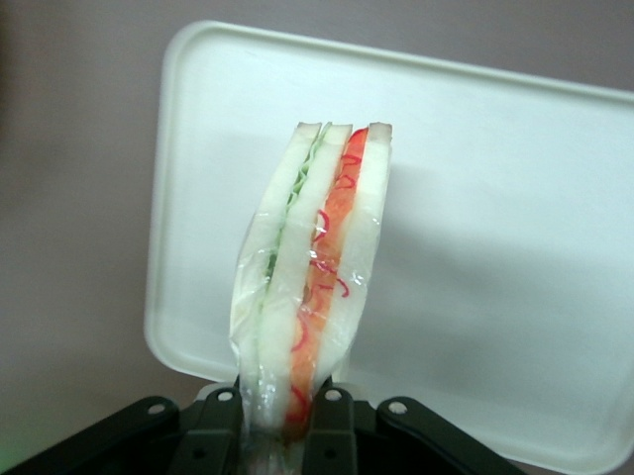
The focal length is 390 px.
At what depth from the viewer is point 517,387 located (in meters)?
0.29

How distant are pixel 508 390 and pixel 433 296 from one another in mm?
95

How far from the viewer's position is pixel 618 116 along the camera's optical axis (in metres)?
0.24

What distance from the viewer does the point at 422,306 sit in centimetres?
28.4

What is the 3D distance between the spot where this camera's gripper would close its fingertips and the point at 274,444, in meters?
0.04

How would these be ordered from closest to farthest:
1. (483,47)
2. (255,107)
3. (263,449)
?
1. (263,449)
2. (483,47)
3. (255,107)

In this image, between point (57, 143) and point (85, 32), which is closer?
point (85, 32)

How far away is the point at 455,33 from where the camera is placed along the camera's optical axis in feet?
0.79

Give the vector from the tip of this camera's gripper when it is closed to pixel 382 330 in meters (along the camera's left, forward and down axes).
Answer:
(-0.060, 0.130, 0.014)

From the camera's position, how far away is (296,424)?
0.424ft

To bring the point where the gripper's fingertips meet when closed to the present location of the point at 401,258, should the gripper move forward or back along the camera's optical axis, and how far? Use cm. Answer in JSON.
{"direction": "forward", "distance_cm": 11.5}

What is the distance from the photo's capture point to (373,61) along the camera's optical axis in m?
0.25

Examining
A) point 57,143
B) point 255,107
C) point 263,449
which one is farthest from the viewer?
point 57,143

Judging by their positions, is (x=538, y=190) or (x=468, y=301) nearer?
(x=538, y=190)

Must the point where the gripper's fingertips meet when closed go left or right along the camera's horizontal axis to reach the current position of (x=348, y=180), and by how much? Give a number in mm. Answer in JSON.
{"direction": "right", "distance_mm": 24}

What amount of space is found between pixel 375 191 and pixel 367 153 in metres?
0.02

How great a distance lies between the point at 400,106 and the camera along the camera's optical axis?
0.835ft

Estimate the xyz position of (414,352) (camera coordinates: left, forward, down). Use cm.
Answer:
(-7.3, 29.4, 8.5)

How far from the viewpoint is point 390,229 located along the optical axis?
0.901 feet

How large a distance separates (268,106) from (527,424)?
12.08 inches

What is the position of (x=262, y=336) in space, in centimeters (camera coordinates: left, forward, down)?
(2.0, 13.6, 3.3)

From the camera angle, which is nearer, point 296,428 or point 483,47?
point 296,428

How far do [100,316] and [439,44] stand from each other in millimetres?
339

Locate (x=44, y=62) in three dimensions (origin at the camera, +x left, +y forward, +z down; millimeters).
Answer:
(205, 285, -134)

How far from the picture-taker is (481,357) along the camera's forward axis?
11.29 inches

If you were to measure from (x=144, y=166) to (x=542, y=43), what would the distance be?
28.4 centimetres

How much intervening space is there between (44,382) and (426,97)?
414 mm
